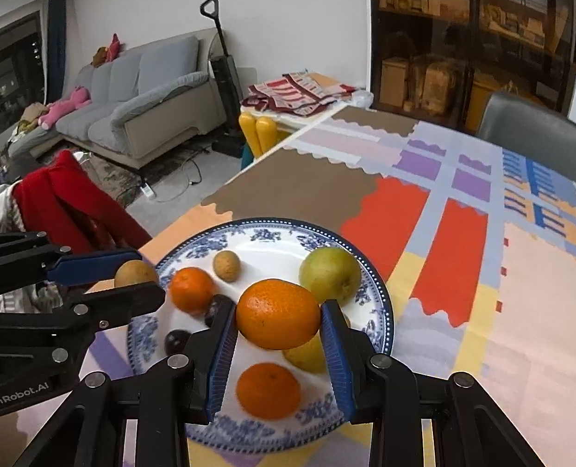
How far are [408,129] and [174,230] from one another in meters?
0.44

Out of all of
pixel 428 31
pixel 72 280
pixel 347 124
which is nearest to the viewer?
pixel 72 280

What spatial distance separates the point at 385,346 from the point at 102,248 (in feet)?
1.32

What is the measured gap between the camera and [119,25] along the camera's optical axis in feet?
6.75

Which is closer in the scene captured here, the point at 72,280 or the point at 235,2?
the point at 72,280

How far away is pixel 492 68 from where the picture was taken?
793 mm

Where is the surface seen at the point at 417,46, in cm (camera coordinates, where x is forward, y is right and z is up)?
(93.5, 55.9, 79.2)

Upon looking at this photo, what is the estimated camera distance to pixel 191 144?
2.10 m

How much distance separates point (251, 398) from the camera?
0.15m

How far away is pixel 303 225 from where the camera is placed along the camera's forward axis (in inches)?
11.24

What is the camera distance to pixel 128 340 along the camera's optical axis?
7.78 inches

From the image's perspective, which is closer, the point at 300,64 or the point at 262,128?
the point at 262,128

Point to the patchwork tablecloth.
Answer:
(542, 283)

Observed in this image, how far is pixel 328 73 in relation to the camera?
1.46 metres

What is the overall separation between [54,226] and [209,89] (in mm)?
1751

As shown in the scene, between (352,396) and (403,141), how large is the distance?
0.47 m

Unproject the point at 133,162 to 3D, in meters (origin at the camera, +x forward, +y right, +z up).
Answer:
(1.629, -1.005, 0.467)

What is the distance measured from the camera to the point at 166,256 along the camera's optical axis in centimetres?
26.4
